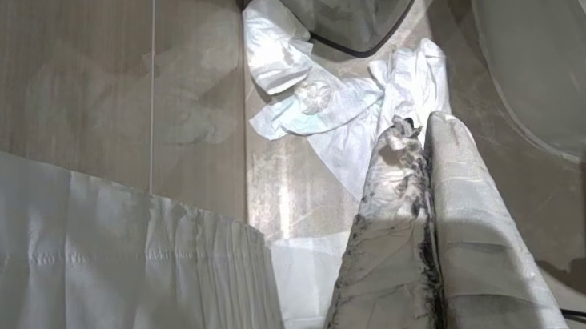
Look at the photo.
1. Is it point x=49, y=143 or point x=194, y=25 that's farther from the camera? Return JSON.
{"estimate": "point x=194, y=25"}
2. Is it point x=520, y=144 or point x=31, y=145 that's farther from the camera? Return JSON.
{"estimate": "point x=520, y=144"}
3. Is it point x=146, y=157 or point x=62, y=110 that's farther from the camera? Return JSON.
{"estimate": "point x=146, y=157"}
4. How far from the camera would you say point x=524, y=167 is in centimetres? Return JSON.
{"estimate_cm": 64.3}
